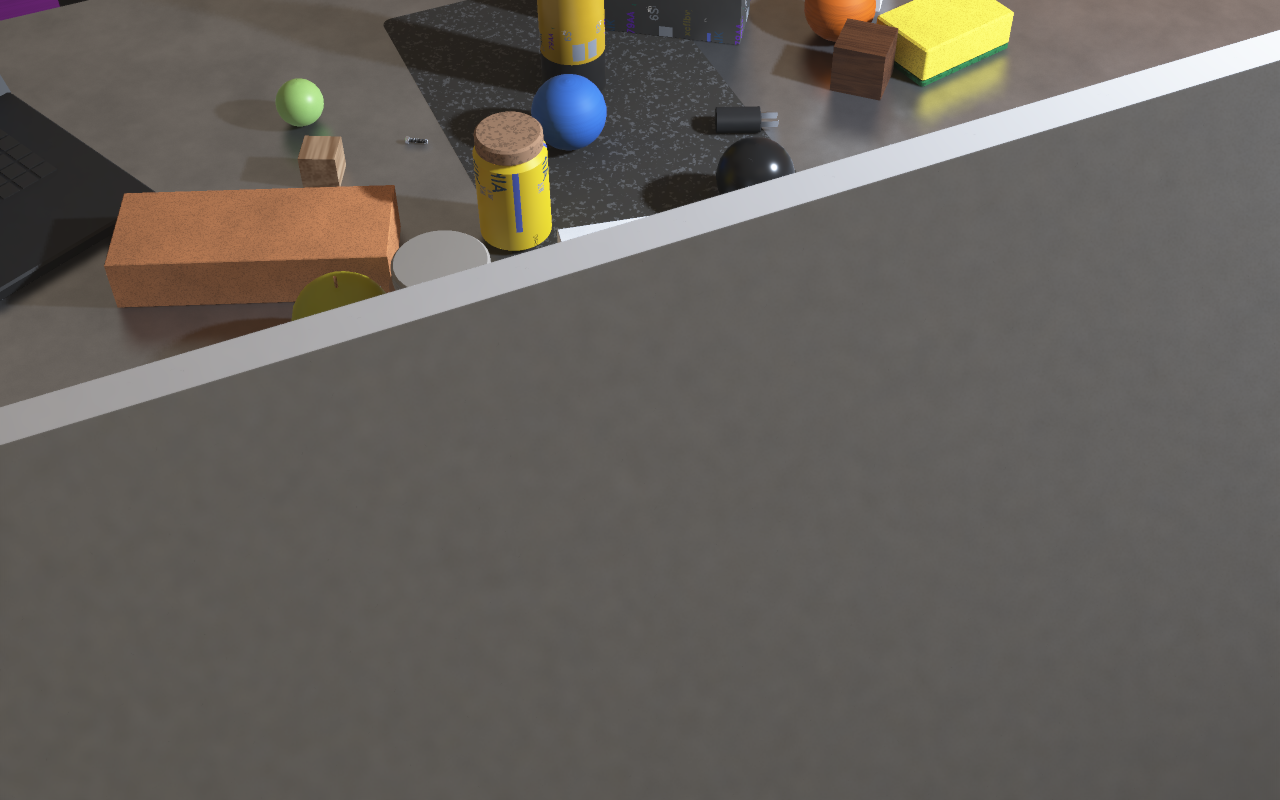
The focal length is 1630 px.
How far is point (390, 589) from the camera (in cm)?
77.0
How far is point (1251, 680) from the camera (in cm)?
130.0
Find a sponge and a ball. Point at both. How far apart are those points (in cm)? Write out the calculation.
Sponge: at (946, 35), depth ≈ 151.0 cm
Ball: at (299, 102), depth ≈ 145.9 cm
Offset across the image ≈ 59.1 cm
Depth offset = 151.0 - 145.9 = 5.1 cm
Total distance = sqrt(offset across the image^2 + depth offset^2) = sqrt(59.1^2 + 5.1^2) = 59.3 cm
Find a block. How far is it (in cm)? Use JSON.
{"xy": [321, 161], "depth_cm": 140.7}
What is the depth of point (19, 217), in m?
1.39
